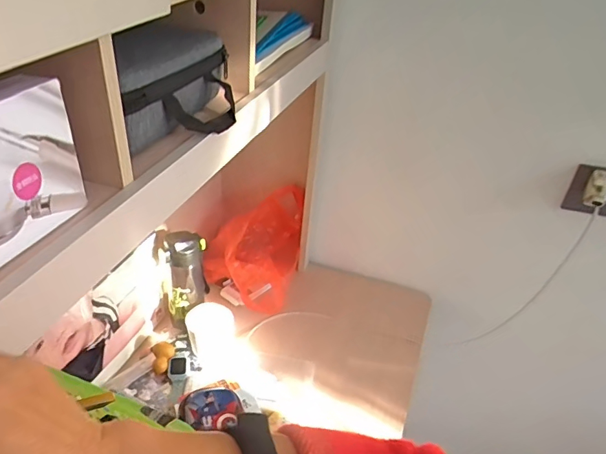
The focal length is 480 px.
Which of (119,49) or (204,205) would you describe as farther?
(204,205)

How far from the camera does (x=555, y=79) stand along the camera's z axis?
2.340ft

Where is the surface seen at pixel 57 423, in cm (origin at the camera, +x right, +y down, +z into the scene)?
(-12.4, 9.9, 21.8)

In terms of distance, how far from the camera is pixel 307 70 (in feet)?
3.06

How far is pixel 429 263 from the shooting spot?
1.24 meters

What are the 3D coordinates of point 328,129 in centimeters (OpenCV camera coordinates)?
(5.9, -24.3, 129.2)

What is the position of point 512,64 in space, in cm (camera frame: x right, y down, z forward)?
(29.9, -23.2, 79.3)

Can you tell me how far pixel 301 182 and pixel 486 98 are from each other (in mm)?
373

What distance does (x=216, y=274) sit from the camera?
1.05m

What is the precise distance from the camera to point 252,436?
0.28m

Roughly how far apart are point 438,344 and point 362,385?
511 millimetres

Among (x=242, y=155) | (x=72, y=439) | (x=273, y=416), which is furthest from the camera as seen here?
(x=242, y=155)

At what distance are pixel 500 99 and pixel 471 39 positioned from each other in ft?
0.35

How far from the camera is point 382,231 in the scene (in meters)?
1.33

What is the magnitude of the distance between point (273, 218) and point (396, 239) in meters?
0.36

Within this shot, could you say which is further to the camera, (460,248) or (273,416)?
(460,248)

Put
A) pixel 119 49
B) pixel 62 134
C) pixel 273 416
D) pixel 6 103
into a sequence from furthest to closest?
pixel 273 416, pixel 119 49, pixel 62 134, pixel 6 103

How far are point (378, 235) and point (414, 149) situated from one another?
0.915 feet

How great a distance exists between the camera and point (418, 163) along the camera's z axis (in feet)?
3.82

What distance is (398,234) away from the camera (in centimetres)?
128.6

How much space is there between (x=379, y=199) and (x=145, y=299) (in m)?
0.67

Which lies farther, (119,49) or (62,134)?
(119,49)

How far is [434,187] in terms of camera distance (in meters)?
1.14
